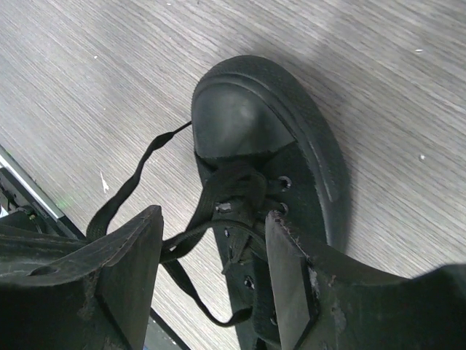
Input: Robot, how far are your fingertips from the shoe in m? Just the number.
Output: 0.04
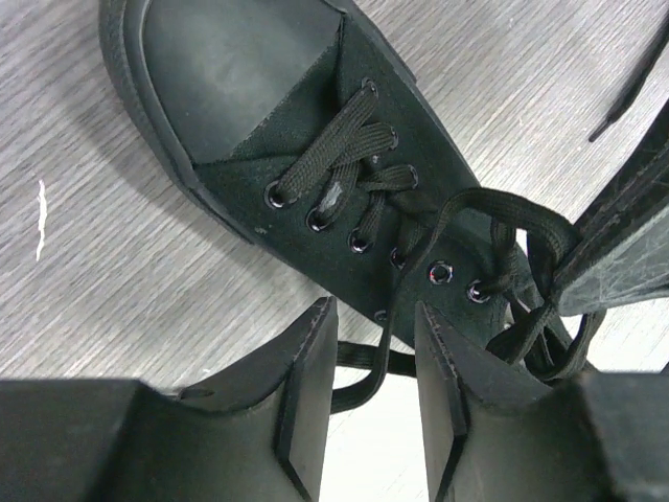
Input: Robot, how far are your fingertips from the shoe seen at (x=287, y=122) in m? Just the number.
Output: 0.06
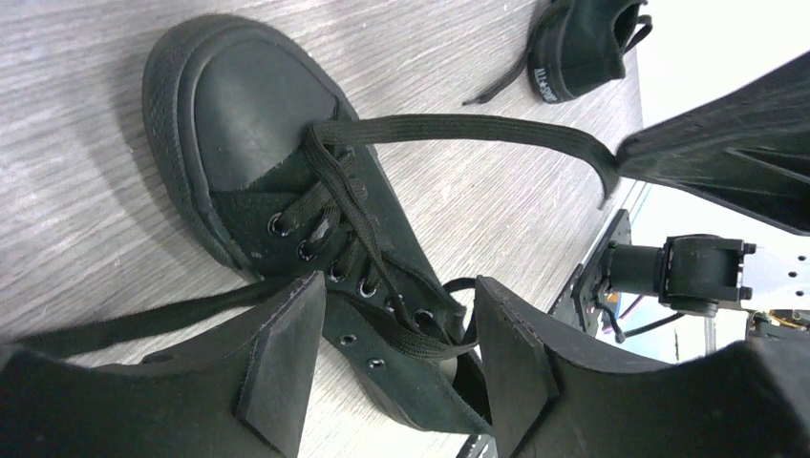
Input: Robot, how far are your fingertips from the shoe seen at (x=583, y=38) in m? Just the number.
Output: 0.31
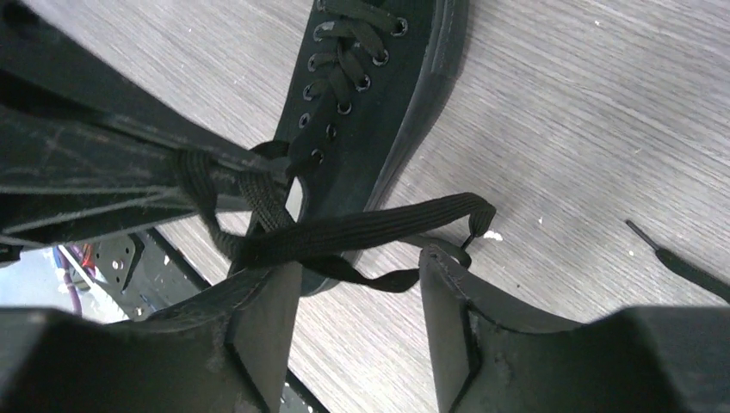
Input: Robot, how far are your fingertips from the shoe seen at (x=379, y=60) in m? Just the number.
Output: 0.11
